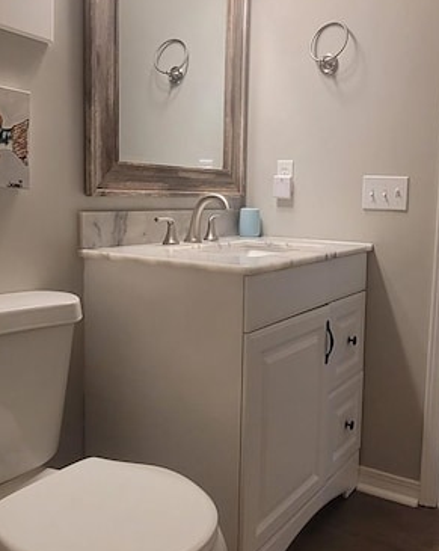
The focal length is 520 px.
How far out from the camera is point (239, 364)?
124 cm

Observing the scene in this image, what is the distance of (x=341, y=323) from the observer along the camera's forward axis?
64.3 inches

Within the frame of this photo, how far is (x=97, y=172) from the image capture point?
150 cm

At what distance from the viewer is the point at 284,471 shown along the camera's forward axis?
4.72 ft

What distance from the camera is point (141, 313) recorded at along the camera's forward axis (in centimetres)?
141

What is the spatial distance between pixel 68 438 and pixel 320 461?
723 mm

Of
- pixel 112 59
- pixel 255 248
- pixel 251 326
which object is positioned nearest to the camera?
pixel 251 326

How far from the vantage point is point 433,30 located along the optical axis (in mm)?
1513

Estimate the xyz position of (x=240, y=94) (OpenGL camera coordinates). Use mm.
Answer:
(89, 692, -1904)

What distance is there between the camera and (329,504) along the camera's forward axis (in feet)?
5.92

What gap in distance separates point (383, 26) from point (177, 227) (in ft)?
3.19

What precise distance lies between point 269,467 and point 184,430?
0.77 feet

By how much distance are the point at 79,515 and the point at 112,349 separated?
0.52 meters

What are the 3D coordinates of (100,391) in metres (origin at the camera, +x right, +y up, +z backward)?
(-0.31, -0.30, -1.53)

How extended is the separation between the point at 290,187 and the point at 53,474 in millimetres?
1182

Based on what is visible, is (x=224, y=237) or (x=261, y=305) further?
(x=224, y=237)

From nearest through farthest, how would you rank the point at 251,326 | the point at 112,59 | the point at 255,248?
the point at 251,326 < the point at 112,59 < the point at 255,248

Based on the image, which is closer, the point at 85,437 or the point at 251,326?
the point at 251,326

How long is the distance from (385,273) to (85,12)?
1.22 m

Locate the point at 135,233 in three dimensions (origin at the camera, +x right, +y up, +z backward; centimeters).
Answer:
(-24, 14, -163)

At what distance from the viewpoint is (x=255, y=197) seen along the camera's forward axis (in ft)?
6.57

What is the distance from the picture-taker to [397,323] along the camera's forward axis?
1.73 metres

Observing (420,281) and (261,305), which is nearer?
(261,305)
